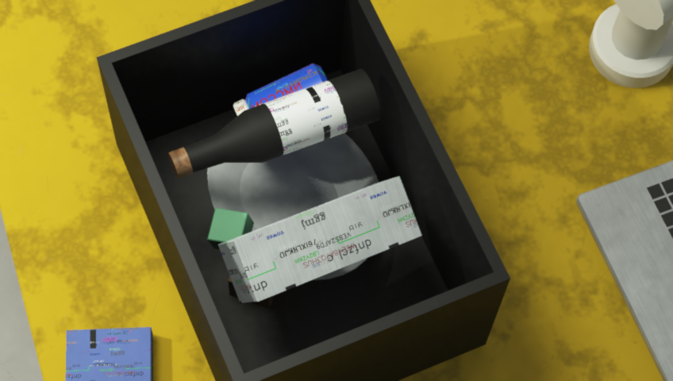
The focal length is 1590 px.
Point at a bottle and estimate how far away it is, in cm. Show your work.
Position in the image: (285, 125)
Opposite edges: (171, 166), (376, 92)
Span in pixels = √((376 - 171)² + (166 - 92)²) = 218 px
True span ≈ 23.5 cm
Depth = focal length × true span / span in pixels = 1590 × 23.5 / 218 = 171.4 cm
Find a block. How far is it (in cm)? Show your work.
Position in the image: (228, 226)
Opposite edges: (211, 226), (244, 234)
Span in pixels = √((244 - 211)² + (234 - 226)²) = 34 px
True span ≈ 3.7 cm
Depth = focal length × true span / span in pixels = 1590 × 3.7 / 34 = 173.0 cm
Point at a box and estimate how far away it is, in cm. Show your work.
Position in the image: (320, 240)
Opposite edges: (230, 275), (410, 206)
Span in pixels = √((410 - 230)² + (275 - 206)²) = 193 px
True span ≈ 20.5 cm
Depth = focal length × true span / span in pixels = 1590 × 20.5 / 193 = 168.9 cm
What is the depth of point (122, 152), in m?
1.859
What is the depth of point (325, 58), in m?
1.910
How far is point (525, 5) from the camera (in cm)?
200.1
